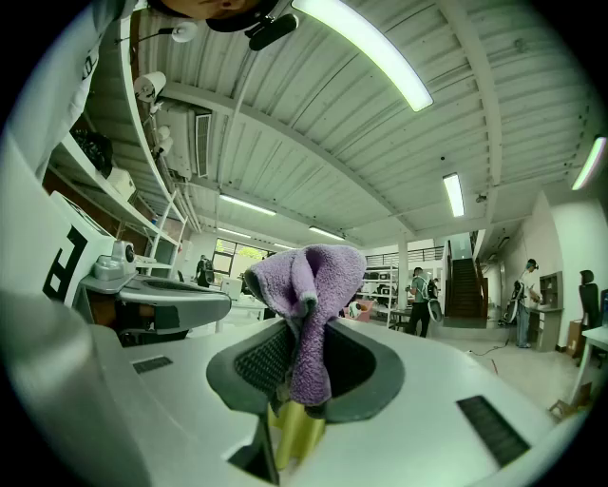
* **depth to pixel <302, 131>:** 1702mm
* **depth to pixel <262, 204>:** 3502mm
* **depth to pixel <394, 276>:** 4093mm
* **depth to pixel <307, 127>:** 1639mm
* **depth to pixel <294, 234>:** 5263mm
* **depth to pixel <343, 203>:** 3245mm
